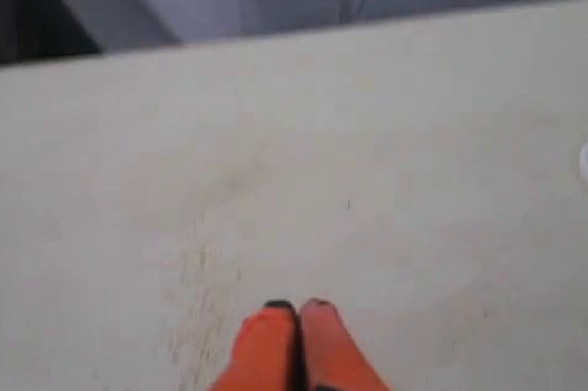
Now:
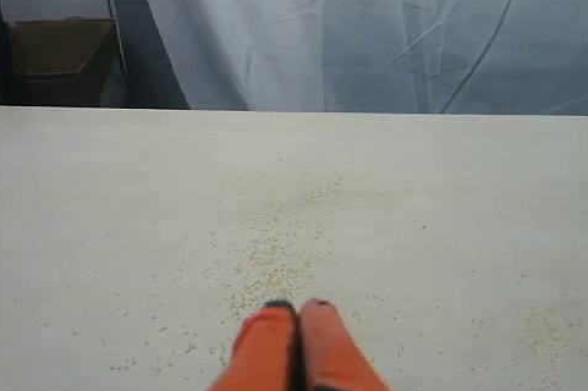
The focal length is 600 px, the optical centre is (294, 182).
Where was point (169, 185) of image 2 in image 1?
[85, 181]
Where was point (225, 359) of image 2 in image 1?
out of view
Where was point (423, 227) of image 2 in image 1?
[349, 205]
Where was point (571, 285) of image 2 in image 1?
[489, 261]
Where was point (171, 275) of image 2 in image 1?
[106, 309]
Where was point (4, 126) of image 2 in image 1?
out of view
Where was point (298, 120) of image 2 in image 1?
[211, 61]
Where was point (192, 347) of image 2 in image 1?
out of view
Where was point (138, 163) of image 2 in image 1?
[47, 152]
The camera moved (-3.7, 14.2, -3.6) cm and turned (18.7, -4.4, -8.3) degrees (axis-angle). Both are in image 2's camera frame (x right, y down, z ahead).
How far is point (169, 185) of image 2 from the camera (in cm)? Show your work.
In image 1: (85, 181)
Lens distortion: small
With the camera's turn undone = (85, 181) rotated by (-18.7, 4.4, 8.3) degrees = (115, 352)
Parallax in y = 352 - 185 = 167 px
Pixels from centre = 352 - 182 = 170 px
Depth = (focal length * move down - pixels from centre * move ahead) / parallax = (600 * 14.2 - 170 * (-3.6)) / 167 = (8520 - (-612)) / 167 = 9132 / 167 = 54.7 cm
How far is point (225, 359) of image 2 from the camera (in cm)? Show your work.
In image 1: out of view, so can't triangulate
Depth by eye: about 35.9 cm
